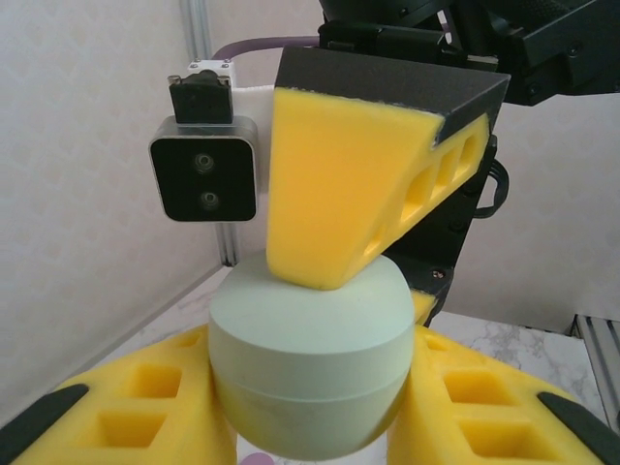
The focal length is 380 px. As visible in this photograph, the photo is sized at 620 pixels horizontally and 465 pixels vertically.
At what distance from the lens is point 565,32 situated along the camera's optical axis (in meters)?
0.158

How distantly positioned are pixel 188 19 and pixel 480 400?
82.0 cm

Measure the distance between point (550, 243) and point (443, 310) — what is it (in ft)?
0.767

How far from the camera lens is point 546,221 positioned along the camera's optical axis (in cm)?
61.7

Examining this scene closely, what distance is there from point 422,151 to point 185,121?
117 mm

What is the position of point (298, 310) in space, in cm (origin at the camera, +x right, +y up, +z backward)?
(-0.2, -1.4, -6.6)

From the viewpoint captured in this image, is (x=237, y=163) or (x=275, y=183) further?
(x=237, y=163)

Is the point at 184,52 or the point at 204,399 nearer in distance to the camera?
the point at 204,399

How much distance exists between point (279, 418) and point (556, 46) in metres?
0.182

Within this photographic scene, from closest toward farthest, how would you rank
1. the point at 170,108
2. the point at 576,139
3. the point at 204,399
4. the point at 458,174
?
the point at 204,399 < the point at 458,174 < the point at 576,139 < the point at 170,108

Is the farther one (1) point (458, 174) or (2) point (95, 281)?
(2) point (95, 281)

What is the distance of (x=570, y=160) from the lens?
570 millimetres

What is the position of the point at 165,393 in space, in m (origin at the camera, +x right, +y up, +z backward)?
(-0.027, -0.030, -0.070)

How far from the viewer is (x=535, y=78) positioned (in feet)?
0.541

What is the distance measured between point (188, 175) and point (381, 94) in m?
0.106

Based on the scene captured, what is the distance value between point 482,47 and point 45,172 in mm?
569

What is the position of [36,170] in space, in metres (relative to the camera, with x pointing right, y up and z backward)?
(-0.372, 0.085, -0.511)

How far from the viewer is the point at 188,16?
712 mm

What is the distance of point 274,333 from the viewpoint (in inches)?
2.41

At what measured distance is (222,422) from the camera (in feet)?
0.240

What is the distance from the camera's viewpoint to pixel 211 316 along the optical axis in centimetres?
6.8

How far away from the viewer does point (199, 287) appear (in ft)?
2.626

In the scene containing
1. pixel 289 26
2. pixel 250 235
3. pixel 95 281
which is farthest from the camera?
pixel 250 235
